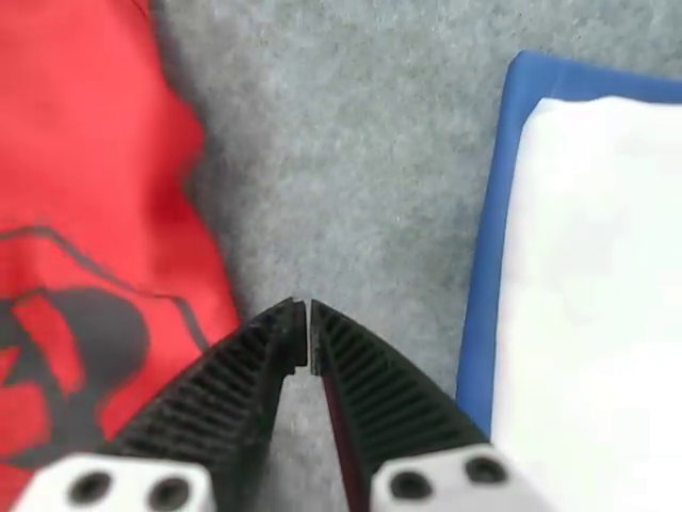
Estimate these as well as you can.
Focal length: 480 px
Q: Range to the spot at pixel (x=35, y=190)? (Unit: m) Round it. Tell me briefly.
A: The range from the camera to the spot at pixel (x=35, y=190) is 0.15 m.
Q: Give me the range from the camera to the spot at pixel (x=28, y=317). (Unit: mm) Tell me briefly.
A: From the viewpoint of this photo, the spot at pixel (x=28, y=317) is 161 mm away.
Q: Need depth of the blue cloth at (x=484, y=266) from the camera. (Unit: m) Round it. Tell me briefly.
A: The distance between the lens and the blue cloth at (x=484, y=266) is 0.16 m.
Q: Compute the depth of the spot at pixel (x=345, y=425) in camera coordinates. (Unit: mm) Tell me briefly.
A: From the viewpoint of this photo, the spot at pixel (x=345, y=425) is 91 mm away.
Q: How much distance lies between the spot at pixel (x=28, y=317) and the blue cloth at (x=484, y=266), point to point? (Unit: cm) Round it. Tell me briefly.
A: The spot at pixel (x=28, y=317) and the blue cloth at (x=484, y=266) are 15 cm apart.
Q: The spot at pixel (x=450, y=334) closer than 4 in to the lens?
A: no
